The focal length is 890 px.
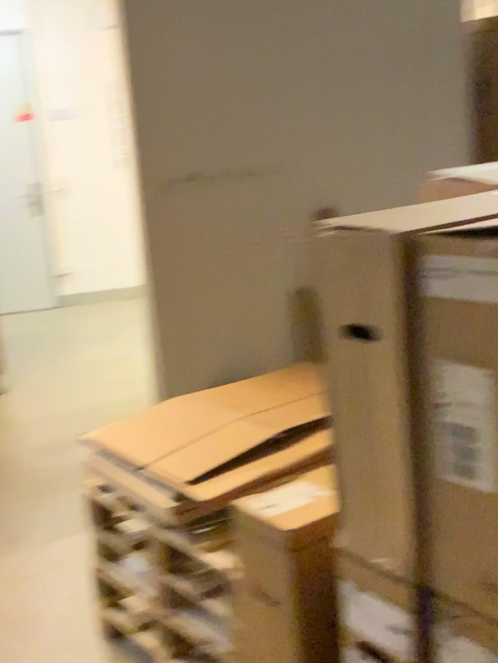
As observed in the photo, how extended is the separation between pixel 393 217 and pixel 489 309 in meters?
0.24

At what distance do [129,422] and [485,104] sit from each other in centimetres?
199

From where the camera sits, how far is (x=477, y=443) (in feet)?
4.69

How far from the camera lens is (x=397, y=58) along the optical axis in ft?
11.5

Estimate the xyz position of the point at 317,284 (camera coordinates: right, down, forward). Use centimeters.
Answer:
(27, -18, 351)

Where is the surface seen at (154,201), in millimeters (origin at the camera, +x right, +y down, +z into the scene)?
(-353, -490, 3351)

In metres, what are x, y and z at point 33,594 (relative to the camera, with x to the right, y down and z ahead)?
(-0.74, 0.90, 3.02)

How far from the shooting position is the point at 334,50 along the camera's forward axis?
11.3ft

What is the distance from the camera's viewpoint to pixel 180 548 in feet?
8.25

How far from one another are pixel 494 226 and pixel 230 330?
84.6 inches

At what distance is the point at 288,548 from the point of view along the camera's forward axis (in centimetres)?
186

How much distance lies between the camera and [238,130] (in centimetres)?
341

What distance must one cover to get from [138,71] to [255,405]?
1354 millimetres

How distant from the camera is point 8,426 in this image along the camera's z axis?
15.1 ft

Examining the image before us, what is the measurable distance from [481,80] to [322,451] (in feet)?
6.26

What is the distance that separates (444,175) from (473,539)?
2.53 ft

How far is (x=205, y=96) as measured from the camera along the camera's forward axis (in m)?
3.35

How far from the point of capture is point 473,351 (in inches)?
55.4
